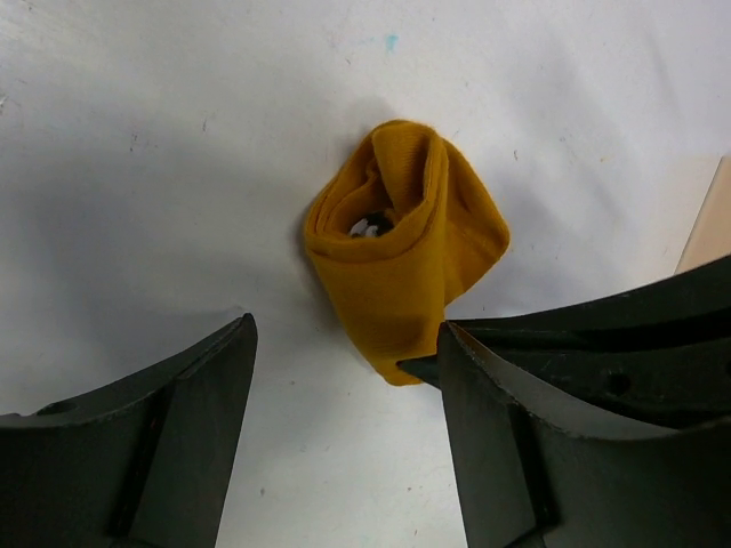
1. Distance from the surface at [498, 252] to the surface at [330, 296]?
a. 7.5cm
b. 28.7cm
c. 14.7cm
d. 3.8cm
a. 7.5cm
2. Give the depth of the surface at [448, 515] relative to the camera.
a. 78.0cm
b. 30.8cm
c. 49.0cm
b. 30.8cm
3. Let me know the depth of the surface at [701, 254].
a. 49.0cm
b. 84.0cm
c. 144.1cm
a. 49.0cm
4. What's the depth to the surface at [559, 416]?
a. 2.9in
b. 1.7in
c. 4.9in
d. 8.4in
a. 2.9in
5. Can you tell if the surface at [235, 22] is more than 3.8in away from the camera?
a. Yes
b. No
a. Yes
